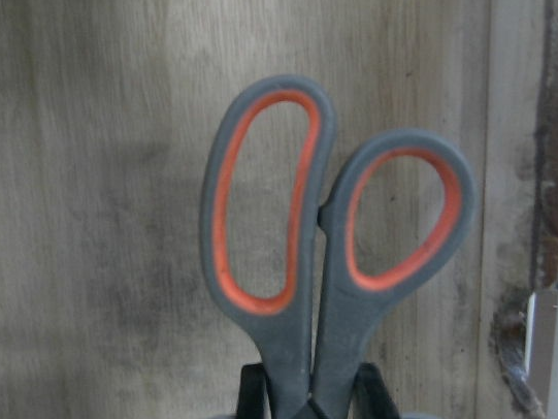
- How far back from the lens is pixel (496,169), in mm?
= 159
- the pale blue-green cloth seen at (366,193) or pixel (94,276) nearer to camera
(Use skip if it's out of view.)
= skip
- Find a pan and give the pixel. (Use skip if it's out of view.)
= skip
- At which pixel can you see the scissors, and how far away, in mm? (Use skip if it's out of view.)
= (333,252), 134 millimetres
